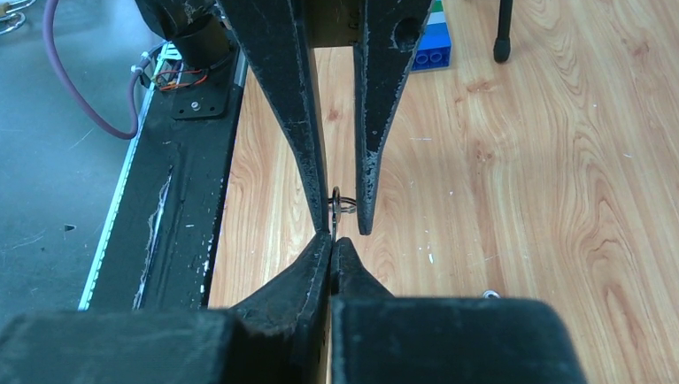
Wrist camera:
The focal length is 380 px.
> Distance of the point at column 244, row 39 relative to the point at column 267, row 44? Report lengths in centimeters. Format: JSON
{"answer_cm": 0.6}
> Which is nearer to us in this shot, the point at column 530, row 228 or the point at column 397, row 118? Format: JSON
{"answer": "point at column 530, row 228"}
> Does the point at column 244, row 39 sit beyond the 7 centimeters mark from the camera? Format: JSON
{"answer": true}
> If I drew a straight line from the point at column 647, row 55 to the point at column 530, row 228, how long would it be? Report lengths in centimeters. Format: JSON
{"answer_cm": 25.6}
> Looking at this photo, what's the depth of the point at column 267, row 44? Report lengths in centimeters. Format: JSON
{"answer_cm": 10.1}
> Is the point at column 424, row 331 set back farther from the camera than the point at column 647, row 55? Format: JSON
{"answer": false}
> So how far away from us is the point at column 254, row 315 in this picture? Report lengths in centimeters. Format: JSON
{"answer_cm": 7.2}
